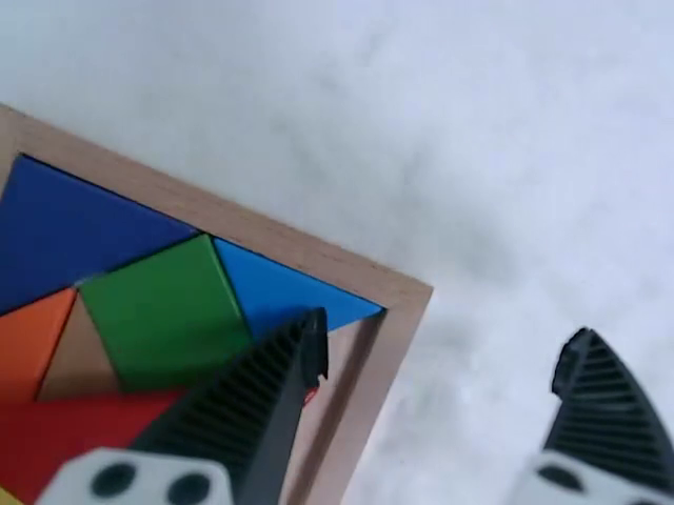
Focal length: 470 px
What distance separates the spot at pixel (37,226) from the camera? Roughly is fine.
about 12 centimetres
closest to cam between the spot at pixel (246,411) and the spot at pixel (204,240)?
the spot at pixel (246,411)
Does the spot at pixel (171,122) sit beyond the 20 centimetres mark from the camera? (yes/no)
no
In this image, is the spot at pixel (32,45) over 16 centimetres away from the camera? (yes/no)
no
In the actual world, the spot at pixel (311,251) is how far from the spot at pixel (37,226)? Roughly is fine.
about 7 centimetres
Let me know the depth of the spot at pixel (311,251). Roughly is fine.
about 12 centimetres
